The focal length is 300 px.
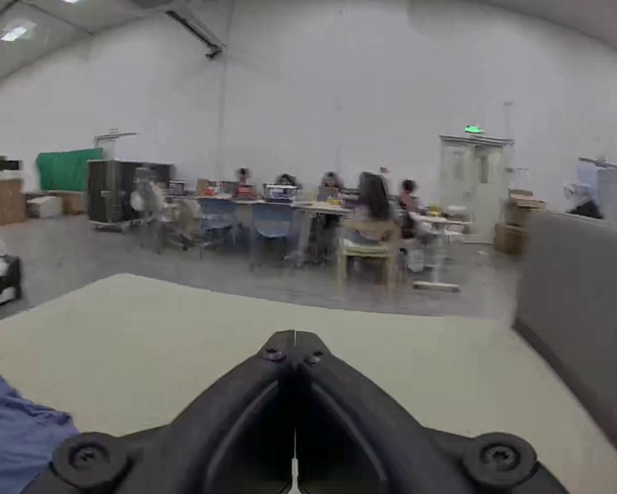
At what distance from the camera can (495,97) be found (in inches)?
197.75

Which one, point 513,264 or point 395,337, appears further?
point 513,264

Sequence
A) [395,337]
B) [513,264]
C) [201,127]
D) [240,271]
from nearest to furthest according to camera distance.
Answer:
1. [395,337]
2. [240,271]
3. [513,264]
4. [201,127]

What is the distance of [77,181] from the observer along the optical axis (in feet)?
22.102

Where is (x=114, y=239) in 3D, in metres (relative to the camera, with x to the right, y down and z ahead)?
(-3.167, -0.046, 4.219)

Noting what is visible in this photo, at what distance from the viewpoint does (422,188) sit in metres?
5.671

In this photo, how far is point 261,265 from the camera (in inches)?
145.14

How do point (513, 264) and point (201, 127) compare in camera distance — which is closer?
point (513, 264)

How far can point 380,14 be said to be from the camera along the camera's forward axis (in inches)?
196.35

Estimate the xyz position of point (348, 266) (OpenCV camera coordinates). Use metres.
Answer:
(0.517, 0.254, 3.837)

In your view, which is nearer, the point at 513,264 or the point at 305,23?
the point at 513,264

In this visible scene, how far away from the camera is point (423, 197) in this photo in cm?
570.3

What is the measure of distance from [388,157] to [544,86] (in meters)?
4.266

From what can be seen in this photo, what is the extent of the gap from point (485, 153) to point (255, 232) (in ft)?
16.855

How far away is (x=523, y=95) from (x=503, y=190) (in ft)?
7.268

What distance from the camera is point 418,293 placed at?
9.848 ft

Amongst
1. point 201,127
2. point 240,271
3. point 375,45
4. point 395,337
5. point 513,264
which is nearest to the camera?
point 395,337

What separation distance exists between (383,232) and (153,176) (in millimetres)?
3056

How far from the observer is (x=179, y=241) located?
428.2cm

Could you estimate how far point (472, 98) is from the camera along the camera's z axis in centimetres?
511.5

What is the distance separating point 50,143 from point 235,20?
289.22 inches

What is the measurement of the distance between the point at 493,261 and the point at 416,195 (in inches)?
81.21

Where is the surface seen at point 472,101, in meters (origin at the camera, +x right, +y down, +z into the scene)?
(3.488, -2.926, 5.127)
